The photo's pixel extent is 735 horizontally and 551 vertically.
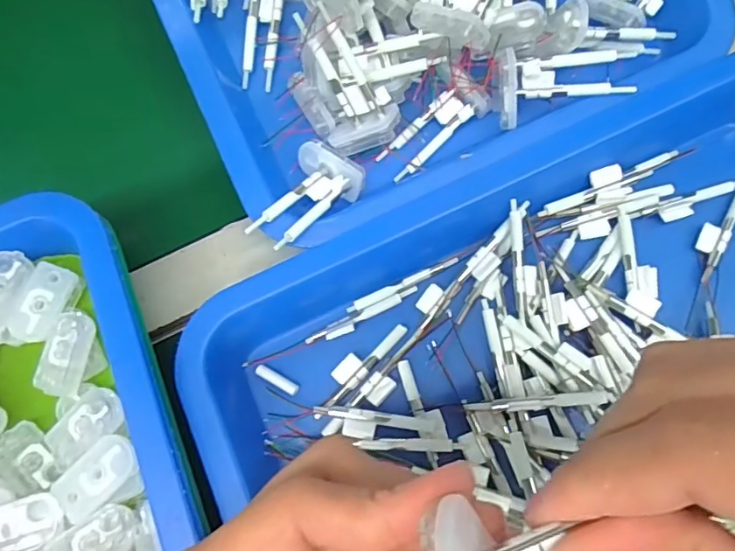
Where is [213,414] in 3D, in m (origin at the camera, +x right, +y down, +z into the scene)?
(-0.067, 0.061, 0.242)

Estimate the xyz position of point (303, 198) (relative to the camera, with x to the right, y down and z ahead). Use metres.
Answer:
(-0.032, -0.038, 0.272)

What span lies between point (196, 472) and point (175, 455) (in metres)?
0.013

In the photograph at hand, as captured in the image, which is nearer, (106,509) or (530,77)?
(106,509)

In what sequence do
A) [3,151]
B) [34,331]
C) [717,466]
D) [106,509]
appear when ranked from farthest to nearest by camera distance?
1. [3,151]
2. [34,331]
3. [106,509]
4. [717,466]

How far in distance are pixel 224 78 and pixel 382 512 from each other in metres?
0.253

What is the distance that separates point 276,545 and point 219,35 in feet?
0.884

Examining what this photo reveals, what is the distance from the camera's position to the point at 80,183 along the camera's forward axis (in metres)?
0.669

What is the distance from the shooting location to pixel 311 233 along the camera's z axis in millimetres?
263

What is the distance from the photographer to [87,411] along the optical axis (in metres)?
0.243

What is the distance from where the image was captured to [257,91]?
304 millimetres

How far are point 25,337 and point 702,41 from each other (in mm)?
357

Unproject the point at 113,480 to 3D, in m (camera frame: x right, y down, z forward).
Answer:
(-0.107, 0.087, 0.234)

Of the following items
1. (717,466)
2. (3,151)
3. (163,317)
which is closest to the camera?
(717,466)

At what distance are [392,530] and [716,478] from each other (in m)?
0.062

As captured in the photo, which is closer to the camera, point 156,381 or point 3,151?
point 156,381

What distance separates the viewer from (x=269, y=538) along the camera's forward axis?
12.1 centimetres

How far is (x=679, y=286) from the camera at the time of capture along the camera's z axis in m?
0.264

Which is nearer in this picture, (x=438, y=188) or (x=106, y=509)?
(x=106, y=509)

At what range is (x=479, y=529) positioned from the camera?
124mm

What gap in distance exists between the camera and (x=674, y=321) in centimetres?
25.8

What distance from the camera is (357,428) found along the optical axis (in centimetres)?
25.1

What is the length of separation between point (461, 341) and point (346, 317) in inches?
2.24
